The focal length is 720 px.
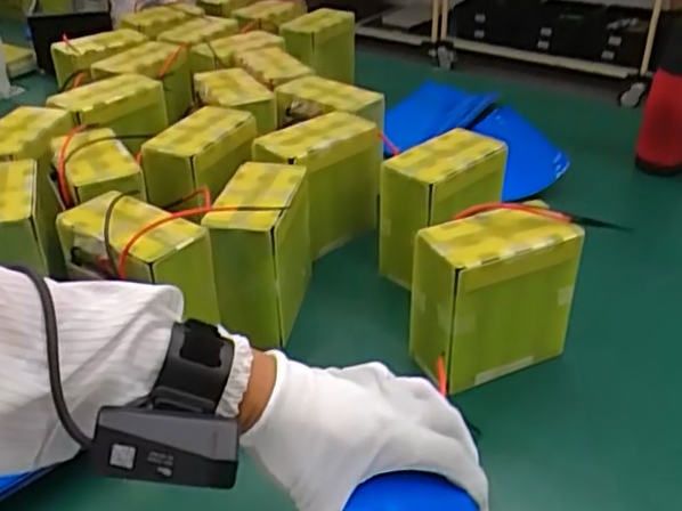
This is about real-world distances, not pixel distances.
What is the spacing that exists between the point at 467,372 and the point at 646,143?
577mm

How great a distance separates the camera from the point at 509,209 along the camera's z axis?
68.9 centimetres

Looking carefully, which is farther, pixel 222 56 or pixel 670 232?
pixel 222 56

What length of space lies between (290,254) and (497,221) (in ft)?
0.687

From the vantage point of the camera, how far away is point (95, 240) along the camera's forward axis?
2.150 feet

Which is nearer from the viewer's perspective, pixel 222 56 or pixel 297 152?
pixel 297 152

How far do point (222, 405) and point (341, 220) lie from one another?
523mm

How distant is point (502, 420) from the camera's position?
25.25 inches

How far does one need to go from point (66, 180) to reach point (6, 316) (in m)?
0.470

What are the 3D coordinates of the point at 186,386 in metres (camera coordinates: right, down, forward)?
(-0.081, 0.069, 0.378)

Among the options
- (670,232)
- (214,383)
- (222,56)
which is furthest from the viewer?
(222,56)

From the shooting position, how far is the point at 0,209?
699 millimetres

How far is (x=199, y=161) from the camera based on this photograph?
828 mm

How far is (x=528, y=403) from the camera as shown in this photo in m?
0.656

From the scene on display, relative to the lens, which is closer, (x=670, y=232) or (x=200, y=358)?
(x=200, y=358)

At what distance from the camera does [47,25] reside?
1424 mm

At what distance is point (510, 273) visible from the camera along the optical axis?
0.635 metres

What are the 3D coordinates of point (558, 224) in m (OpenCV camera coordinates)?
(0.200, -0.029, 0.662)

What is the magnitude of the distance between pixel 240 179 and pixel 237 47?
504mm

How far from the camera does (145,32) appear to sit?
1216mm

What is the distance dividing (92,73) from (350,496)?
0.864 metres

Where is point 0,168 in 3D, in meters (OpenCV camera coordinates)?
(-0.366, -0.094, 0.772)

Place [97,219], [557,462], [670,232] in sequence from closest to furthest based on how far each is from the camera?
[557,462] → [97,219] → [670,232]
